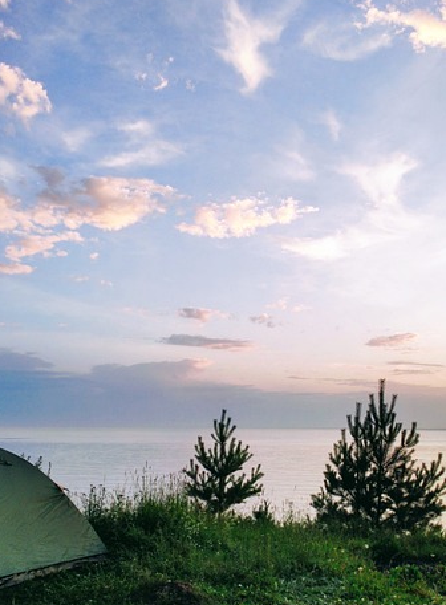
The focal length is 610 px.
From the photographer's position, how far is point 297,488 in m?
43.3

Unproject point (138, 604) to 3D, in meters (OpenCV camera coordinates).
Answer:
(-1.21, 4.35, 8.50)

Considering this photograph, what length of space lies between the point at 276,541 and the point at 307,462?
67599 millimetres

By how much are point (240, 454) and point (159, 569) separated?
7.30m

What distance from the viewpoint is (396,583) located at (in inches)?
396

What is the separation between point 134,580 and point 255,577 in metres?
1.93

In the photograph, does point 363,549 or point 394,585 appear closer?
point 394,585

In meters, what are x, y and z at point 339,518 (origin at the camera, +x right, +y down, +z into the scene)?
(3.32, 6.20, 16.83)

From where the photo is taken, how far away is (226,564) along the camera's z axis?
401 inches

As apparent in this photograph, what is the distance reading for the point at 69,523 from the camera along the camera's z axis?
10.7m

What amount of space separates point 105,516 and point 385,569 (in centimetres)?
570

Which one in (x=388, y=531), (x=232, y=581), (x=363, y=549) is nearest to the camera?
(x=232, y=581)

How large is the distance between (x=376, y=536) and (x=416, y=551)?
1.54m

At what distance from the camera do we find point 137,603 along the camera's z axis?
8571 millimetres

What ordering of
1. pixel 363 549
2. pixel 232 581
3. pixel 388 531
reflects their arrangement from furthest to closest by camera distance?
1. pixel 388 531
2. pixel 363 549
3. pixel 232 581

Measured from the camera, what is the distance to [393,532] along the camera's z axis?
49.4ft

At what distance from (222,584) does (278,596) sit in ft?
3.71

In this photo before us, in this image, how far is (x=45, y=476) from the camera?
10999 millimetres

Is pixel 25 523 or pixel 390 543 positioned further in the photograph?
pixel 390 543

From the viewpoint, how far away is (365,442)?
1685 centimetres

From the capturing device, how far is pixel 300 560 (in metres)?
10.8

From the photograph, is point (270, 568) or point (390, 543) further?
point (390, 543)

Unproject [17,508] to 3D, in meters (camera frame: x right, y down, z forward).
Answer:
(-3.44, 3.49, 10.17)
